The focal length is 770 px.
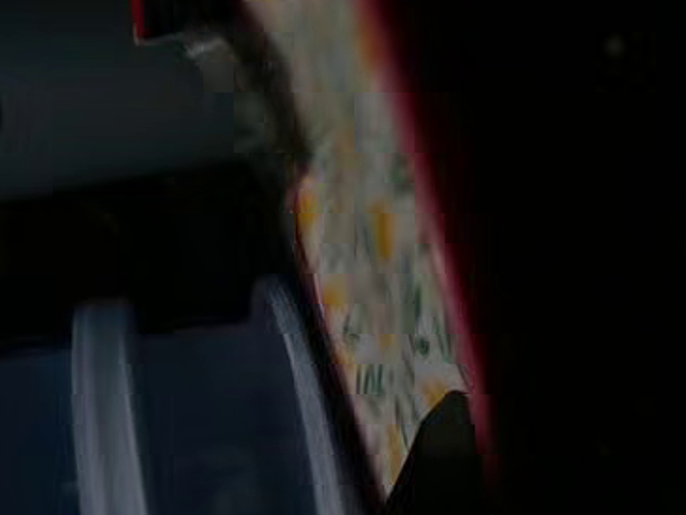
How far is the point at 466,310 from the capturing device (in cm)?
7.4

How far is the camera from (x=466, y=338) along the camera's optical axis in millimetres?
73

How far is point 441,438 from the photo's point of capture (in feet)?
0.235

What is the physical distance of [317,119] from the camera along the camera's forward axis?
21.1 cm

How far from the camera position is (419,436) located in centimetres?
7.5

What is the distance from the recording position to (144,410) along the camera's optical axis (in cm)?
40.4

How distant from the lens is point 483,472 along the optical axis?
83mm

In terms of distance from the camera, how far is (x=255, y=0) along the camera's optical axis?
9.14 inches

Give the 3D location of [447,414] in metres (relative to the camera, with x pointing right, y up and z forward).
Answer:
(0.010, -0.015, 0.074)

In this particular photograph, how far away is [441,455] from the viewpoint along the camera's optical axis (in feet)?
0.265

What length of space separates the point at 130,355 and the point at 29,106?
0.493ft

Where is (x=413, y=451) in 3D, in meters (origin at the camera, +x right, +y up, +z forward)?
(0.008, -0.023, 0.088)

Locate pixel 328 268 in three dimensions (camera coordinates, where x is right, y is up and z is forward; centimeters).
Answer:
(-0.4, -0.4, 23.7)
